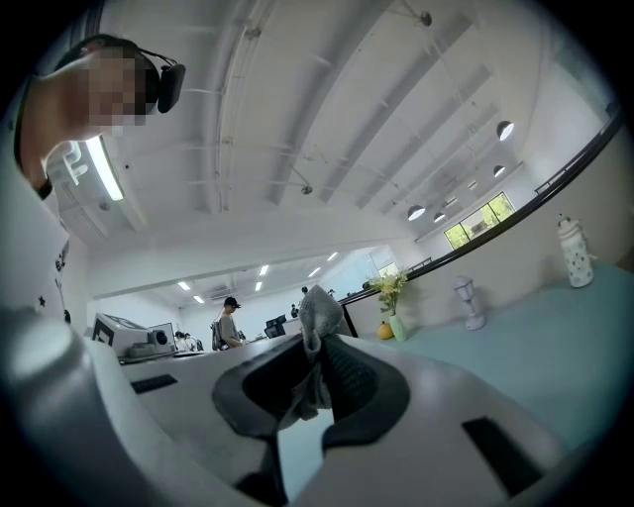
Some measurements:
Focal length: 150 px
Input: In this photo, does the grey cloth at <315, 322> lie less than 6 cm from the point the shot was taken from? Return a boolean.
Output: False
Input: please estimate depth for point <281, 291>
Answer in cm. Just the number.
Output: 531.0
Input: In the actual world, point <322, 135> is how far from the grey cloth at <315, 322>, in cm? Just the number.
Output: 316.6
